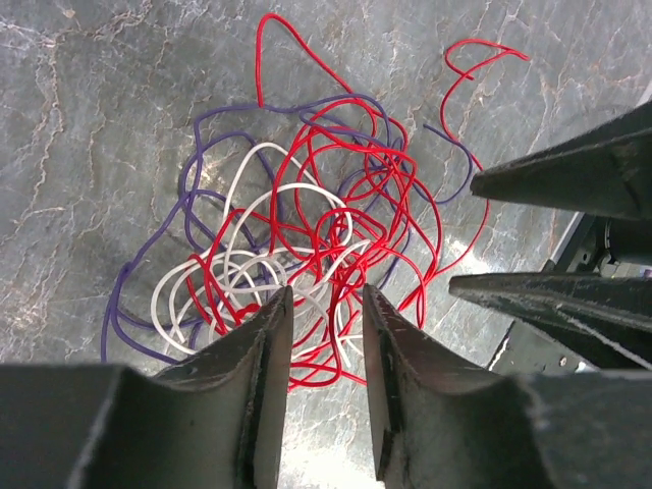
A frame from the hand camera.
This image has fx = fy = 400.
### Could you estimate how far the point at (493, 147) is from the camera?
28.2 cm

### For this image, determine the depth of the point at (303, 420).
22.8 cm

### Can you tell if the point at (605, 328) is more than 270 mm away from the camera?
No

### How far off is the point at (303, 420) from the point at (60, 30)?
21.5 cm

